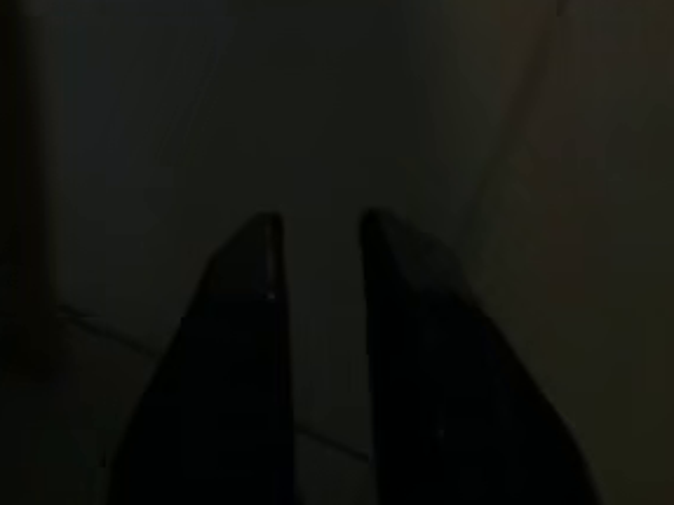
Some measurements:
Input: What's the camera depth reading for point 506,353? Tell me briefly.
Output: Around 3.2 inches.
Input: In this image, is point 226,257 over 1.8 inches away from the camera? Return a boolean.
Output: true
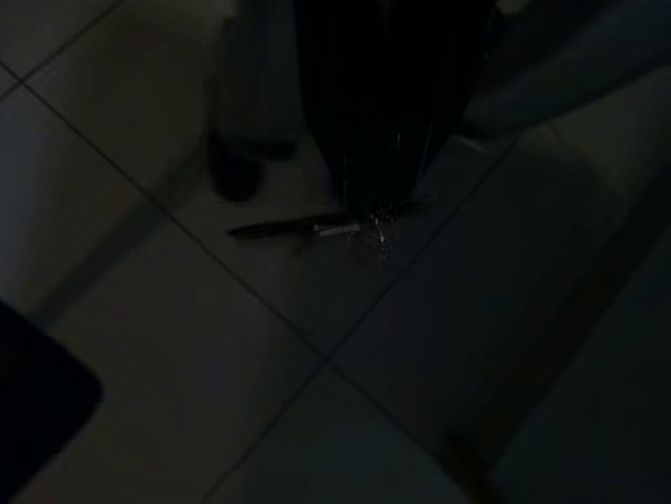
Input: What's the camera depth reading for point 331,335? Tell me briefly.
Output: Around 26.4 inches.
Input: In this image, is point 594,167 over 20 inches away from the camera? Return a boolean.
Output: true
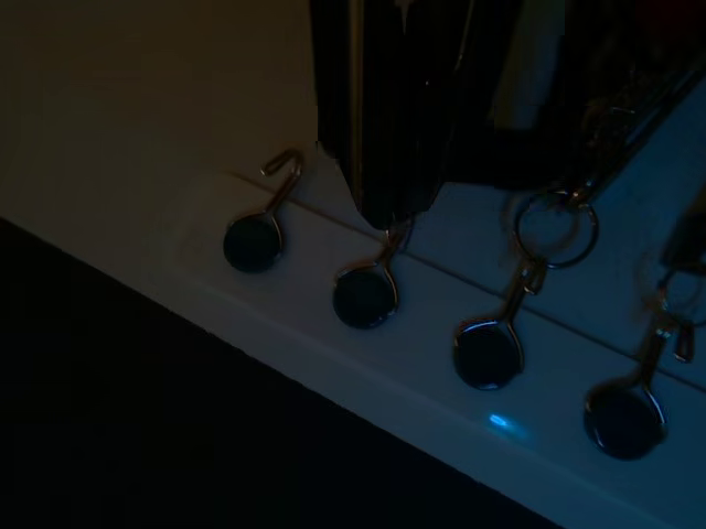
Input: What's the camera depth reading for point 249,413? Tell me briefly.
Output: Around 6.1 inches.
Input: In this image, is point 525,465 over 10 inches away from the camera? Return a boolean.
Output: false
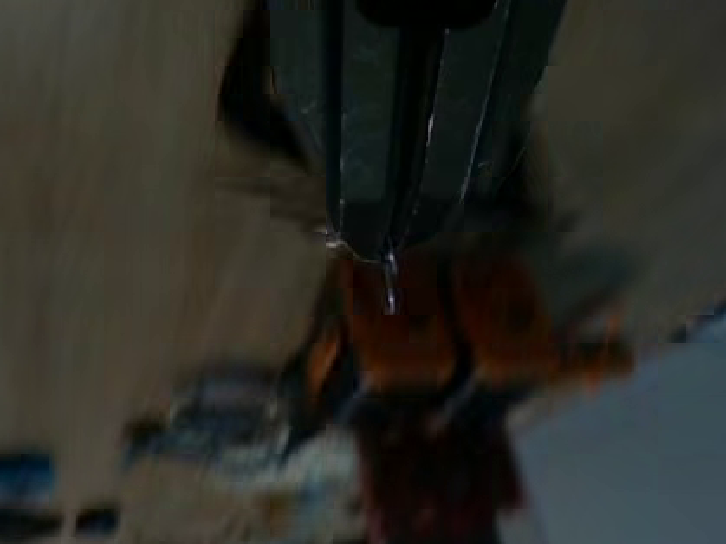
Input: What's the camera depth reading for point 418,181? Tell me briefly.
Output: Around 3.4 inches.
Input: In this image, is point 350,33 over 6 inches away from the camera? Return a boolean.
Output: false
